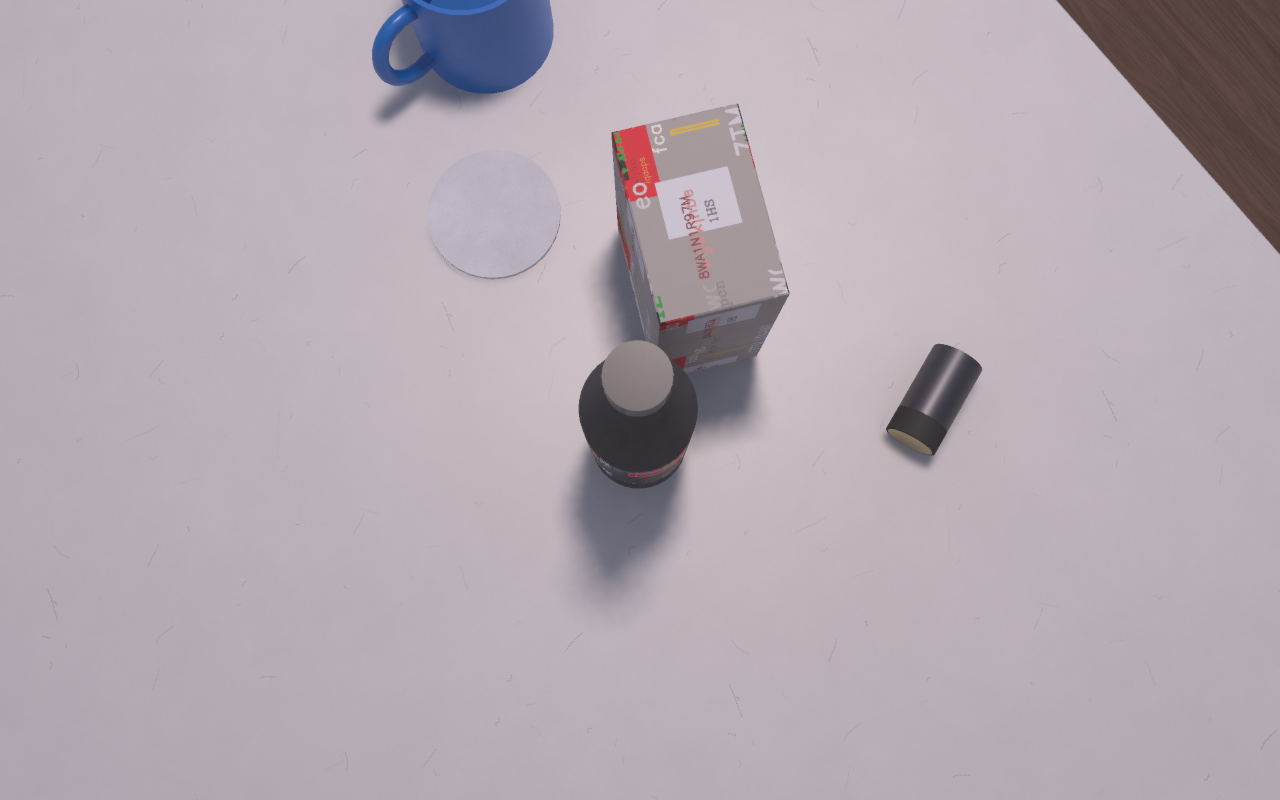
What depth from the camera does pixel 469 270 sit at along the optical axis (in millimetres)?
699

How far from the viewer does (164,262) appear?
2.312 feet

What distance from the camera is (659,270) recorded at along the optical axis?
53.9 centimetres

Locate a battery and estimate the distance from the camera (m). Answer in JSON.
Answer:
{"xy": [934, 399], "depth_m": 0.657}

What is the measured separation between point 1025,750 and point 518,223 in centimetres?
45.0

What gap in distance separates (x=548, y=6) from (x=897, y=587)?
1.383 ft

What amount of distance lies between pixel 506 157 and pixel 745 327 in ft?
0.72

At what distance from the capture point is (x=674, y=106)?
28.37 inches

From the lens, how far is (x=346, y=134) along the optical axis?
28.27 inches

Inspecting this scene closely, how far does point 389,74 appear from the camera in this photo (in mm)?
666

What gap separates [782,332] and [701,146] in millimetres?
181

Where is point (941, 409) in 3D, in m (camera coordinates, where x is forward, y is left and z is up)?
(0.656, -0.180, -0.006)

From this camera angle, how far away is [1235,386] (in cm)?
69.1

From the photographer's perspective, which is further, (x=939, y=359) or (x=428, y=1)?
(x=428, y=1)

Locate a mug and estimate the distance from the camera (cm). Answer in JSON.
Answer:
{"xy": [469, 42], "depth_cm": 65.2}

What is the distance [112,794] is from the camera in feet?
2.15

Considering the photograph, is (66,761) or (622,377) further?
(66,761)

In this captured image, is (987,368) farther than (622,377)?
Yes

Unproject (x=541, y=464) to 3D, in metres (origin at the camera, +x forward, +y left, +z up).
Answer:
(0.684, 0.061, -0.040)
